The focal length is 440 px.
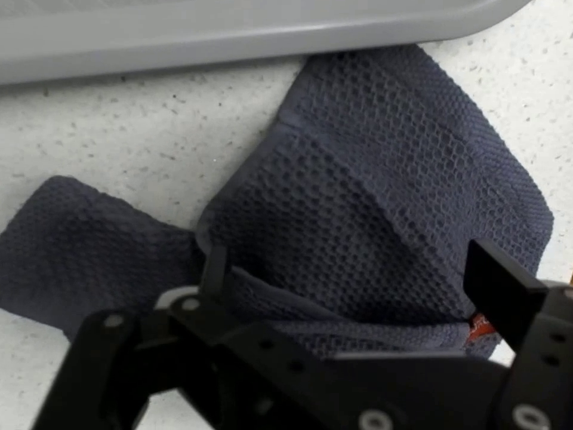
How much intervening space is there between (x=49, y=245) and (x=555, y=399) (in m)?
0.20

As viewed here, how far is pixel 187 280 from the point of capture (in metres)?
0.22

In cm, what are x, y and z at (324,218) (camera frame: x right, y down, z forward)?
(1.6, 0.1, 18.5)

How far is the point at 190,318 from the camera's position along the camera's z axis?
105mm

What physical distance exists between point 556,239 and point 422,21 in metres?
0.17

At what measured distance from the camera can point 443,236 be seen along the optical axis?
7.77 inches

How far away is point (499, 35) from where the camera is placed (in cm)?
19.7

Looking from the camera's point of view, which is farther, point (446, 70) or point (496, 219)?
point (496, 219)

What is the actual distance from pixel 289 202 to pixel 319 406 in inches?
4.41

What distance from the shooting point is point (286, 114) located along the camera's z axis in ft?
0.56

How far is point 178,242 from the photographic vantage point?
21.2cm

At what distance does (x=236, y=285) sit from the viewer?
0.663 ft

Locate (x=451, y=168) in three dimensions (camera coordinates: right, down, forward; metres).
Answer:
(0.076, -0.022, 0.205)

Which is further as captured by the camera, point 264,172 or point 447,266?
point 447,266

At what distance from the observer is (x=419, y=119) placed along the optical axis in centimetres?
20.5

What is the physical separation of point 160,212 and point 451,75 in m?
0.15

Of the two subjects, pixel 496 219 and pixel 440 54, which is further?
pixel 496 219

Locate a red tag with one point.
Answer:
(480,327)

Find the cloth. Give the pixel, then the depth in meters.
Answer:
(358, 191), 0.179 meters
